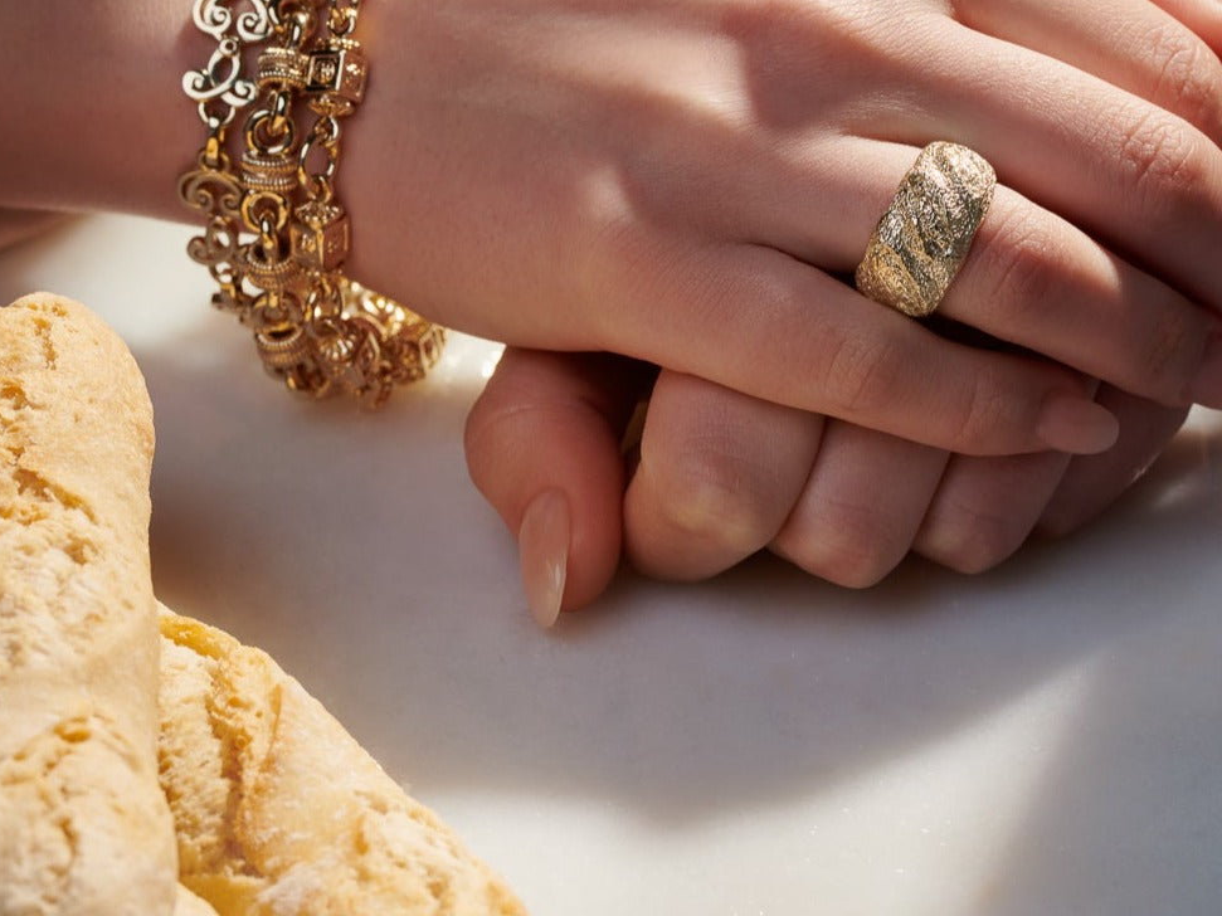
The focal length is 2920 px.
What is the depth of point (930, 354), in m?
0.35
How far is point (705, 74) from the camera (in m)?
0.37
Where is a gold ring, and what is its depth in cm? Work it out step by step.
Position in the image: (926, 229)
Endpoints: (886, 305), (968, 150)
Size in pixels = √((968 - 886)² + (305 - 150)²) = 175 px
True size ≈ 2.1 cm
Distance = focal length × true size / size in pixels = 2920 × 2.1 / 175 = 35.0 cm
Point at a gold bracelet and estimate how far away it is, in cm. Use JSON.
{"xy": [303, 117], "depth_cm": 38.7}
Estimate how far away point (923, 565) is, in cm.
35.6
